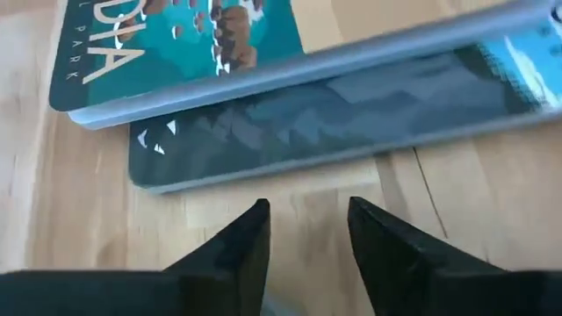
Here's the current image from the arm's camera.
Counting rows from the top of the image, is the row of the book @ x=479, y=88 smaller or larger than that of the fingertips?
smaller

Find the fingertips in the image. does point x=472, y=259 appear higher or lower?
lower

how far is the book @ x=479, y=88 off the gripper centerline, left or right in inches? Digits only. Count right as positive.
2.9

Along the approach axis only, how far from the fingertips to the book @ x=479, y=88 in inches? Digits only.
1.1

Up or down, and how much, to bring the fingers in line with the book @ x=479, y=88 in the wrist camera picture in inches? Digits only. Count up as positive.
1.7

